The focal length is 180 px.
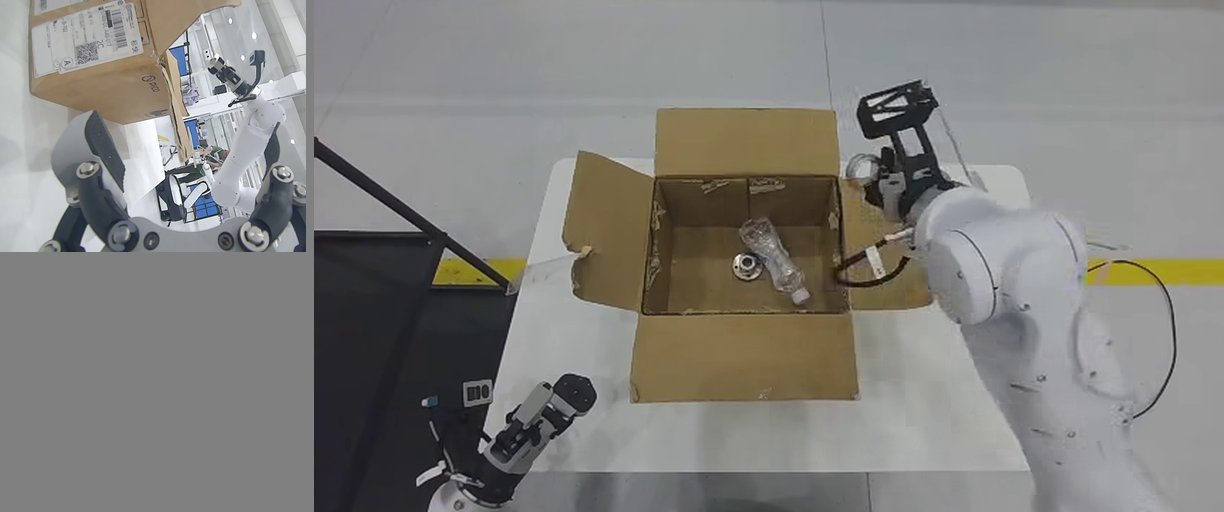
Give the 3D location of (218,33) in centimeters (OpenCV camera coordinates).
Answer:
(249.8, -361.7, 636.8)

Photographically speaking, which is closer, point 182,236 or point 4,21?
point 182,236

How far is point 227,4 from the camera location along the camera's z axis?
138 mm

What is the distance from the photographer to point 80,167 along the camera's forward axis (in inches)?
3.45

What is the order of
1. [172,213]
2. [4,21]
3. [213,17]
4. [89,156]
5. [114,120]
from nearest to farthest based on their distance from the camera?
1. [89,156]
2. [4,21]
3. [114,120]
4. [172,213]
5. [213,17]

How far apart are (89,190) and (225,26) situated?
25.690 feet

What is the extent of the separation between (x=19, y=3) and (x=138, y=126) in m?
0.467

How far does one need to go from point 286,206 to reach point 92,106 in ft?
1.003

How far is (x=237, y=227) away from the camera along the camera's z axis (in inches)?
2.38

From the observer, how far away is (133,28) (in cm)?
21.8

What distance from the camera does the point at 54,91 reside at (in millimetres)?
242

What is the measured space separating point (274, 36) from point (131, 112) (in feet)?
20.353

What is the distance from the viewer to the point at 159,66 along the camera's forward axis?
21.6cm

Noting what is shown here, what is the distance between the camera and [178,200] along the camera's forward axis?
2.907 m

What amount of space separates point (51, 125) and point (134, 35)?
6.43 inches

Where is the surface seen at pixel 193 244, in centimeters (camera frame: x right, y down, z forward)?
(1.3, 4.0, 6.0)

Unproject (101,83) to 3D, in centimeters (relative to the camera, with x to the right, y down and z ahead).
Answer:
(-6.6, -5.5, 24.4)

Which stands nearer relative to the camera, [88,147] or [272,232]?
[272,232]

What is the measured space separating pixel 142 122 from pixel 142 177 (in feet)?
0.734

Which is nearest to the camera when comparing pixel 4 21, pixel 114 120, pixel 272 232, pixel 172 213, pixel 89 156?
pixel 272 232

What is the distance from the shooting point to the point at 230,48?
20.413ft

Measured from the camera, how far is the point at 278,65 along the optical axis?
4548 mm

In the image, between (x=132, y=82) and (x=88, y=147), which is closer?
(x=88, y=147)
